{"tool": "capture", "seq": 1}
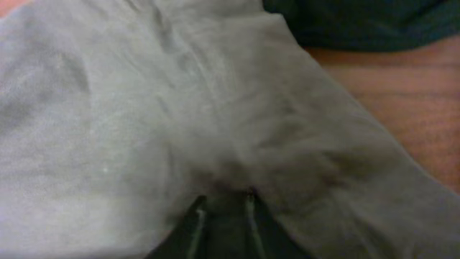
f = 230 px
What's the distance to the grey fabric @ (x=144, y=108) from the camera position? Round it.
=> 11 centimeters.
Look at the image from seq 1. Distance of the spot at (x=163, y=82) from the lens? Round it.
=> 11 centimeters.
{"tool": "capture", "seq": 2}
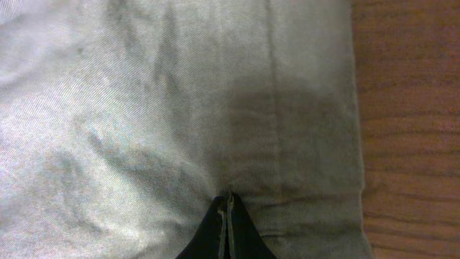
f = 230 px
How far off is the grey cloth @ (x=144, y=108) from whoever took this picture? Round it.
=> 11 centimeters.
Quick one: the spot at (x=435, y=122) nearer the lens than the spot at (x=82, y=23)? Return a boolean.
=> True
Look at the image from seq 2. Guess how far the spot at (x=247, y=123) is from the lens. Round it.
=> 10 centimeters.
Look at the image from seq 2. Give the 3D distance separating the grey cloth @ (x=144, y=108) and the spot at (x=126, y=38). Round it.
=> 3 centimeters.
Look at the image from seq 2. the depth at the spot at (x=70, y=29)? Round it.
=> 11 centimeters.
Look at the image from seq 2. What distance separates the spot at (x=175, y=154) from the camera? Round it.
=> 11 centimeters.
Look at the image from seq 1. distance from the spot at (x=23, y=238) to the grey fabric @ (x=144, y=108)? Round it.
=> 8 centimeters.
